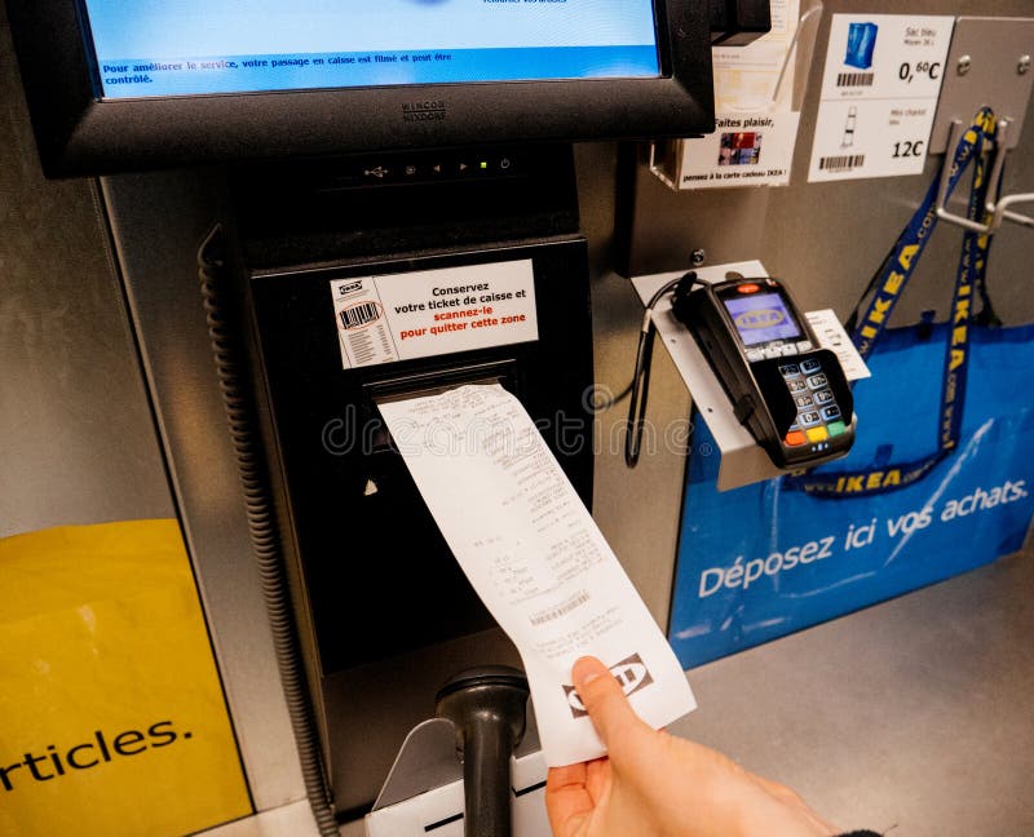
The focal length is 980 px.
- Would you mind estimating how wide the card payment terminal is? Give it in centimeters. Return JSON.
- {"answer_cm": 7.1}
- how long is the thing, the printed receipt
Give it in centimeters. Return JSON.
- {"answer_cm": 22.1}
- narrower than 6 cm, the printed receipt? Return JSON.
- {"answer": false}
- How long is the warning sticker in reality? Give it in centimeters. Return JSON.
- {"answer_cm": 11.1}
